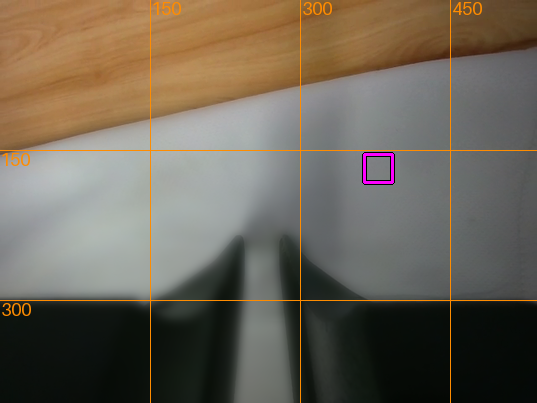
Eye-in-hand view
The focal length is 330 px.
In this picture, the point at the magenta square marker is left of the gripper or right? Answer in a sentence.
I'm going with right.

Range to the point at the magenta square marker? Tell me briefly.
13 cm from the camera.

